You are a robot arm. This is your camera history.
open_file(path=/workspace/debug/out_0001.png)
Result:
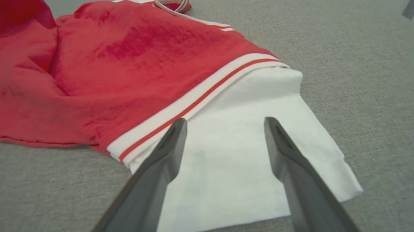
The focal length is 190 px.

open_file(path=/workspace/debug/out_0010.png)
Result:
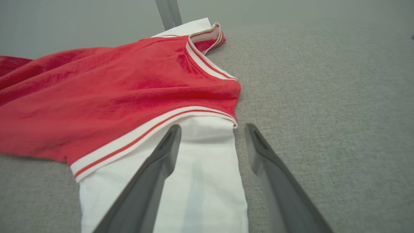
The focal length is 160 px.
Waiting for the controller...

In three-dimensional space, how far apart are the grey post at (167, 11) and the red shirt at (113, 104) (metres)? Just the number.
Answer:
0.524
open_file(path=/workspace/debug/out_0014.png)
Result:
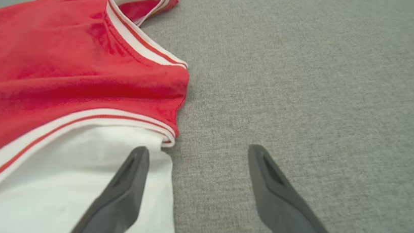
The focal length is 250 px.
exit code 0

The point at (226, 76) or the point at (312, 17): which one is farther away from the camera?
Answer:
point at (312, 17)
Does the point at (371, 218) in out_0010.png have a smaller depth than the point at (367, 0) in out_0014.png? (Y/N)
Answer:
Y.
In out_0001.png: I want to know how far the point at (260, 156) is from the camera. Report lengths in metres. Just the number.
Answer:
0.127
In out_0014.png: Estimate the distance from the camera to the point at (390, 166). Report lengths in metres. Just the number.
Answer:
0.135
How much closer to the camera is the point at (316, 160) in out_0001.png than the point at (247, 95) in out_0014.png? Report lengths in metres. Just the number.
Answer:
0.048
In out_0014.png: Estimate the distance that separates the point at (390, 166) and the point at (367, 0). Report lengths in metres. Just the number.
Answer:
0.202
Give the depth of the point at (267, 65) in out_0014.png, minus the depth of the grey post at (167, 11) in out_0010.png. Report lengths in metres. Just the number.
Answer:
-0.363
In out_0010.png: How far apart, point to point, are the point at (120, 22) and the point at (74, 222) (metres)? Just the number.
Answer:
0.665
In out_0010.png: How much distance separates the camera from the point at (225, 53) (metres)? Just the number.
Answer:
0.247
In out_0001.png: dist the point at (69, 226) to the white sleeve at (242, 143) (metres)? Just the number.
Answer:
0.118
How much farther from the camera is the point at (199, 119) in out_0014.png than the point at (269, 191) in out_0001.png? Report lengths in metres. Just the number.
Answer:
0.040
